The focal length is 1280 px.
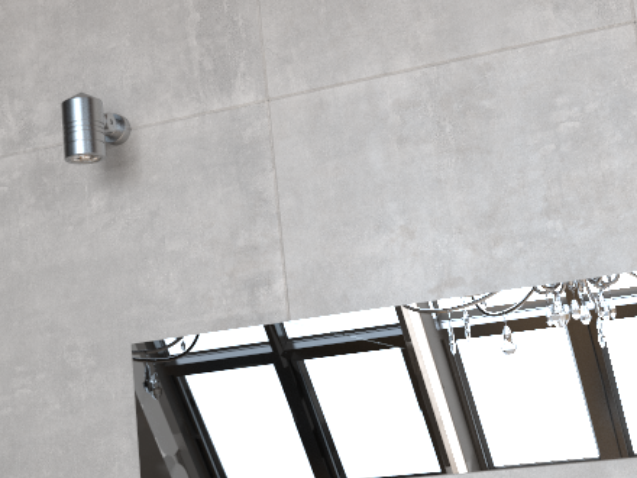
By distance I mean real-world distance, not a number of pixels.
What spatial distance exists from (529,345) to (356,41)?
82 cm

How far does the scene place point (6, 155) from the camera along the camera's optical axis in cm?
334

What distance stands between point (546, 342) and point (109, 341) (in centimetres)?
107

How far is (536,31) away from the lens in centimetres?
290

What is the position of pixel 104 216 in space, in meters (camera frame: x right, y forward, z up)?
(-0.54, 3.21, 0.06)

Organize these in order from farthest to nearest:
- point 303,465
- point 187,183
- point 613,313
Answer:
point 187,183 > point 303,465 > point 613,313

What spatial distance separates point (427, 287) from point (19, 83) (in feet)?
4.10

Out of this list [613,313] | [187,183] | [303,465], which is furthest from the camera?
[187,183]

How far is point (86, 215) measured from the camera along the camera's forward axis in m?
3.23

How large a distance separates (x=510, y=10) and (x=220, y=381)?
109cm

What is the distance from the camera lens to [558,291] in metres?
2.79

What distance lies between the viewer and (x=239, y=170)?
310cm

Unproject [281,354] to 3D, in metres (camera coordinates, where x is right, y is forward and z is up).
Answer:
(-0.09, 2.99, -0.27)

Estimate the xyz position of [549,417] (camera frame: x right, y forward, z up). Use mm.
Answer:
(486, 2762, -377)

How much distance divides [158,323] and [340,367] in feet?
1.59

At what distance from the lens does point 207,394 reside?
3.04 metres

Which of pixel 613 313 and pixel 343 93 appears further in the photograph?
pixel 343 93

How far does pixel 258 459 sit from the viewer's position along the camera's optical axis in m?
2.97

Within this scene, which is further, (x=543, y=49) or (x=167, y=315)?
(x=167, y=315)

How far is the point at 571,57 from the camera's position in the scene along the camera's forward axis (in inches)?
113

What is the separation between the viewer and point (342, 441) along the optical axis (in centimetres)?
291

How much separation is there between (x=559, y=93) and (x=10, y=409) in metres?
1.55

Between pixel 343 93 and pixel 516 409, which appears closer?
pixel 516 409
